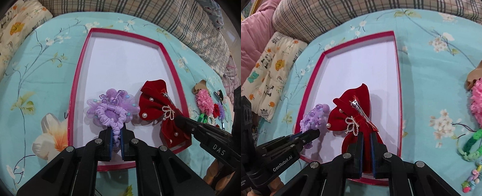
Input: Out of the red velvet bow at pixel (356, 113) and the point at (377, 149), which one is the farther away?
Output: Looks like the red velvet bow at pixel (356, 113).
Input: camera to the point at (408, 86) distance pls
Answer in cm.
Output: Approximately 16.4 centimetres.
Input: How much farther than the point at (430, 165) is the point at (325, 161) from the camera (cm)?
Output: It's 6.2 centimetres farther away.
